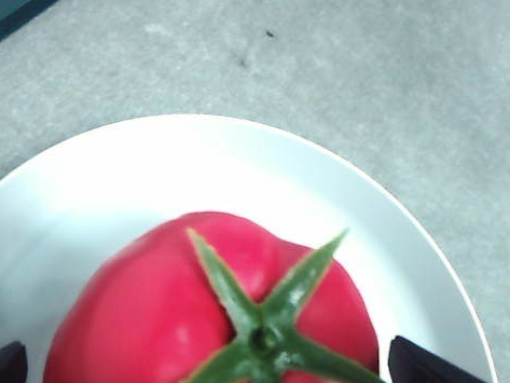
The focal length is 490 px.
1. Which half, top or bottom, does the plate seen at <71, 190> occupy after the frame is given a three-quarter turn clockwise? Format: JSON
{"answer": "bottom"}
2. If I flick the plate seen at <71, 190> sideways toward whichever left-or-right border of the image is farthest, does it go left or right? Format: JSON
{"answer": "right"}
